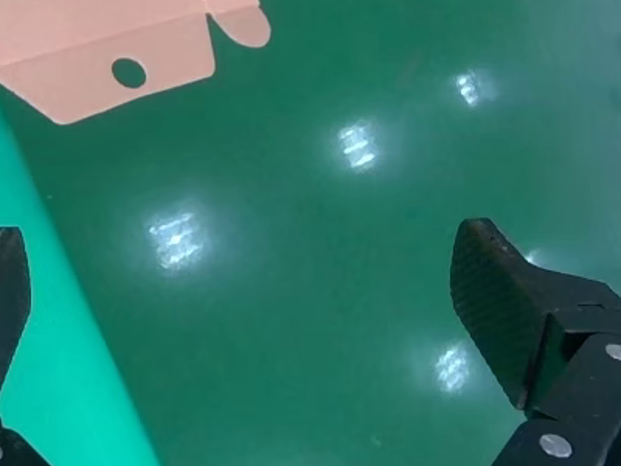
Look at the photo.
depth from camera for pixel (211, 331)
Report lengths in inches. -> 21.0 inches.
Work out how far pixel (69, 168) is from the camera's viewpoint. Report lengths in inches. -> 18.0 inches.
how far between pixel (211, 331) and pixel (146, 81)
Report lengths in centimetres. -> 20.1 centimetres.
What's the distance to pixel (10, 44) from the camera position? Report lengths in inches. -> 15.4 inches.
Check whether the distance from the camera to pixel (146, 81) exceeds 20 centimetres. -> Yes.
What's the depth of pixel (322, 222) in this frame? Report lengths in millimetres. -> 660 millimetres.
